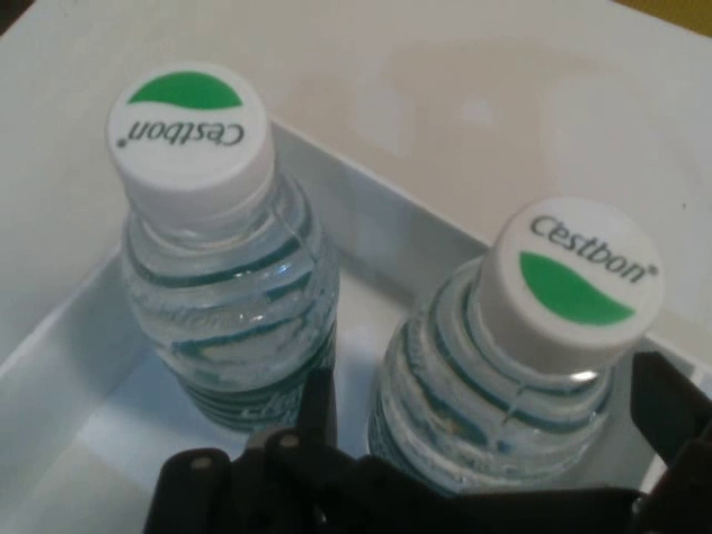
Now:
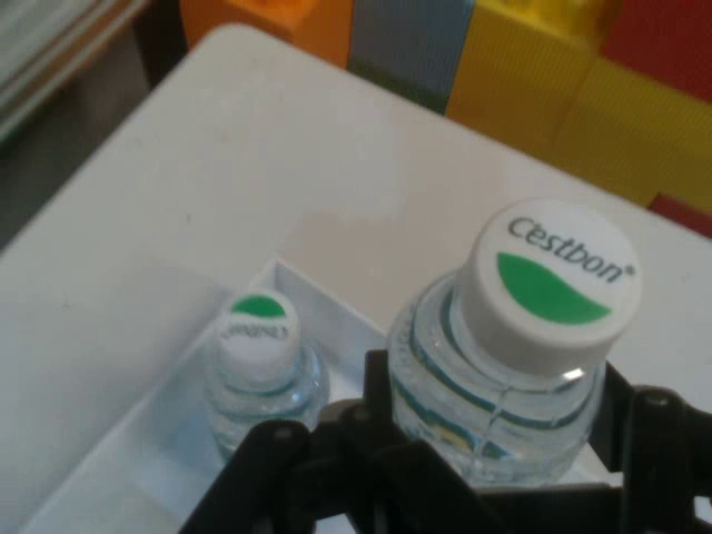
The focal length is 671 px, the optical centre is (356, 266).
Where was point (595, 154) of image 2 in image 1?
hidden
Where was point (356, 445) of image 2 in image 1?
on the gripper
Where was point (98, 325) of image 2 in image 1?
[19, 229]
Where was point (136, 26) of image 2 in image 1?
out of view
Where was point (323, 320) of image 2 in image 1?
[324, 202]
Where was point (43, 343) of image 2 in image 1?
out of view
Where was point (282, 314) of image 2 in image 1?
[235, 104]
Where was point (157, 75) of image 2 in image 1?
out of view
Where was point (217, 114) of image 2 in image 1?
out of view
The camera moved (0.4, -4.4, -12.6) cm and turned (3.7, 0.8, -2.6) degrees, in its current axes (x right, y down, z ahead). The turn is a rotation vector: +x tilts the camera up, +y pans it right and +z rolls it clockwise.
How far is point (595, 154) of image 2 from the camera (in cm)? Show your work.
In image 1: hidden, so can't triangulate
Depth by eye ≈ 96.1 cm
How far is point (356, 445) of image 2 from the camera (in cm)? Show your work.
In image 1: it moves with the camera, so can't triangulate
Depth by eye ≈ 12.4 cm
